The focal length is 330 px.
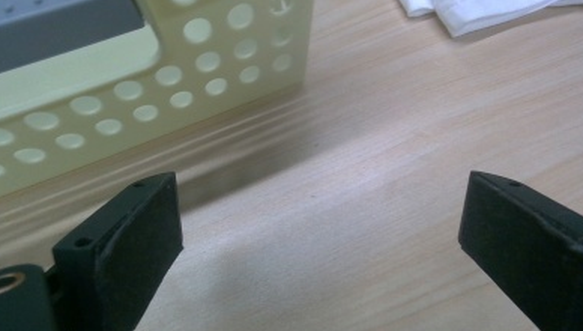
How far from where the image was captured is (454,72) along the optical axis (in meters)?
0.17

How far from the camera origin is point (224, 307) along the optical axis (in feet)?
0.40

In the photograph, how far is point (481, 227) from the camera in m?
0.09

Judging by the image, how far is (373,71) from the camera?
6.63 inches

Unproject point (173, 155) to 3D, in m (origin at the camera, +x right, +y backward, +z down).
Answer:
(-0.054, -0.149, -0.004)

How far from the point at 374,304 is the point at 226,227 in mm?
66

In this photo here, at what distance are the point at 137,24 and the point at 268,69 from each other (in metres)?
0.07

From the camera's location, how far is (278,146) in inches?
5.93

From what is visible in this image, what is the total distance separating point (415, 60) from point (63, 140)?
16.6 centimetres

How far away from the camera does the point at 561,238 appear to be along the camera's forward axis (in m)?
0.06

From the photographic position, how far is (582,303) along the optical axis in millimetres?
61

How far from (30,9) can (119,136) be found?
0.234 feet

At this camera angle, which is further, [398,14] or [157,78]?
[398,14]

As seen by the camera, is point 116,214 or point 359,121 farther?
point 359,121

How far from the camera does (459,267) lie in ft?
0.42

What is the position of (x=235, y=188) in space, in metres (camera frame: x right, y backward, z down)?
(-0.025, -0.142, 0.010)

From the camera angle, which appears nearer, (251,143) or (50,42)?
(50,42)
